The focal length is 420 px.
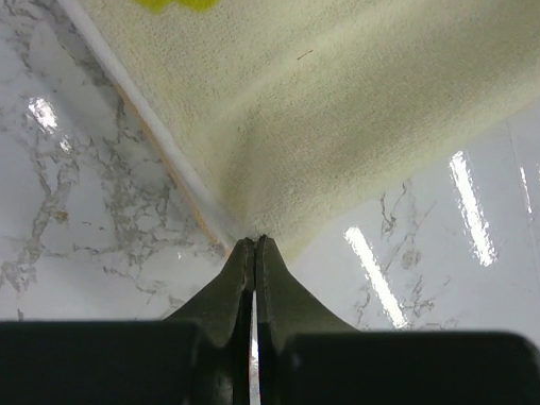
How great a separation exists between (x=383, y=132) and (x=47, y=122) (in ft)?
0.400

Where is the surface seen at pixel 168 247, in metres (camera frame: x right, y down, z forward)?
(-0.044, 0.019, 0.180)

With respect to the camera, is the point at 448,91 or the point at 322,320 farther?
the point at 448,91

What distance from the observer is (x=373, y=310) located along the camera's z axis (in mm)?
242

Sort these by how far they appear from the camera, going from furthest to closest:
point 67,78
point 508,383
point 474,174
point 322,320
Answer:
point 474,174 → point 67,78 → point 322,320 → point 508,383

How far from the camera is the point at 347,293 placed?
0.751ft

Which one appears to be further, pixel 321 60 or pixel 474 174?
pixel 474 174

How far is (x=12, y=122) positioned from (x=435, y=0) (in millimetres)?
164

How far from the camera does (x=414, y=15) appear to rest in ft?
0.530

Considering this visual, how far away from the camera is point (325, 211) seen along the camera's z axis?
0.153 meters

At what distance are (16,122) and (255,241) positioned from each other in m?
0.093

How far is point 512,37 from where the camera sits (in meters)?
0.165

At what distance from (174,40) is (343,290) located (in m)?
0.154

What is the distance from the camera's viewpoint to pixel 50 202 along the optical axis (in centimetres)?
15.6

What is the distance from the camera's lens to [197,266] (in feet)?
0.620

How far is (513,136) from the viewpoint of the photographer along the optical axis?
0.743 ft

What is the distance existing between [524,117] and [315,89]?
136mm

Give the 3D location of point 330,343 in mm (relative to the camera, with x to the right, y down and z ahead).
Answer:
(5, 12, 34)

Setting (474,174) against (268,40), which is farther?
(474,174)

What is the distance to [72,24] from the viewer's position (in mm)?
136

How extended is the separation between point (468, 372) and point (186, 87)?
131mm

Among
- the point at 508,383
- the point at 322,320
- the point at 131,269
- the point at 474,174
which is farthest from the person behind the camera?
the point at 474,174

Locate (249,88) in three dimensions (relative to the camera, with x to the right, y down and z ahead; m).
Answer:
(-0.008, -0.042, 0.152)
